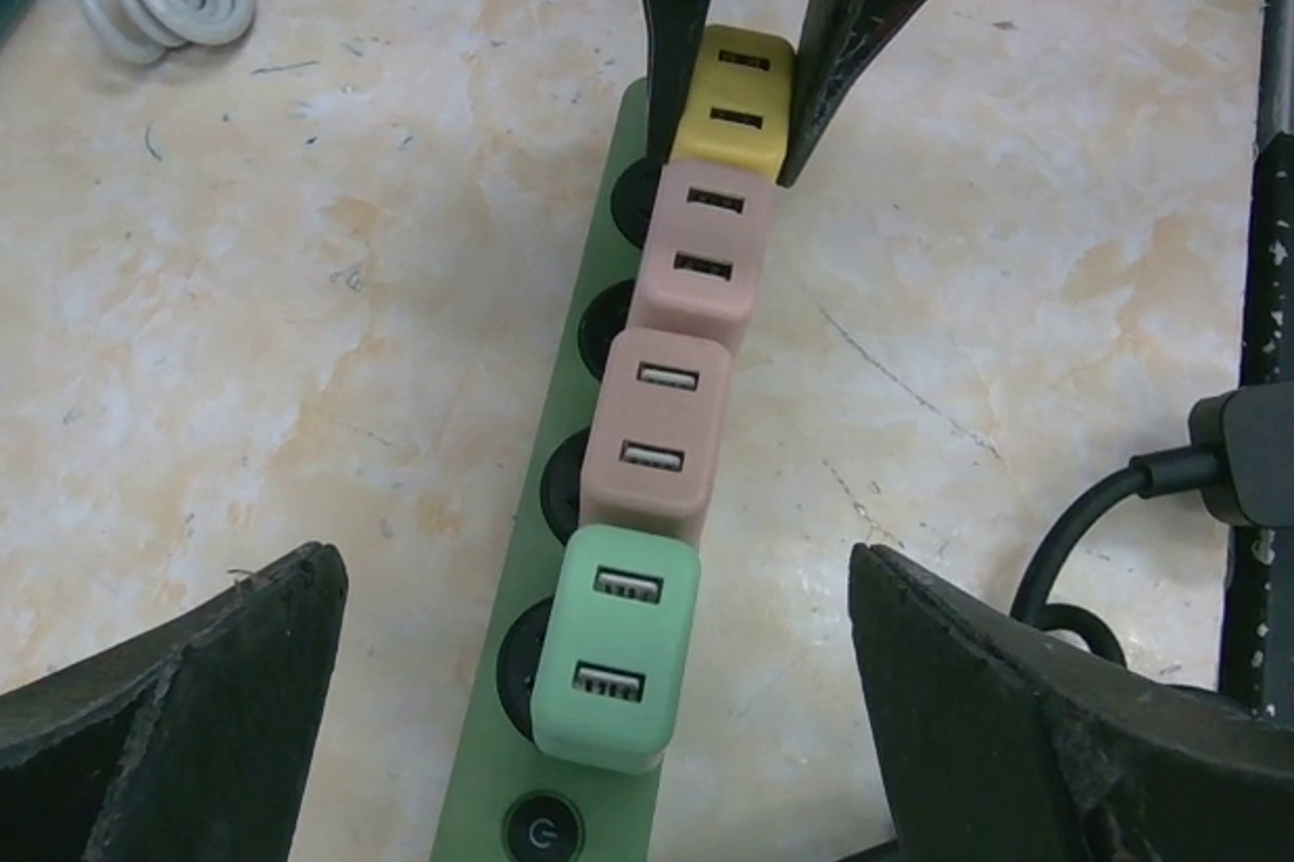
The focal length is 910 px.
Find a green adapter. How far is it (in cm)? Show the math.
Location: (631, 572)
Endpoints: (592, 764), (639, 533)
Apparent span = √((639 − 592)² + (764 − 533)²) = 236 px
True span ≈ 4.2 cm
Distance = focal length × true span ÷ apparent span = 910 × 4.2 ÷ 236 = 16.2 cm
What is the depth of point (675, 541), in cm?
16.9
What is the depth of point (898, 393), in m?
0.263
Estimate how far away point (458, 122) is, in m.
0.315
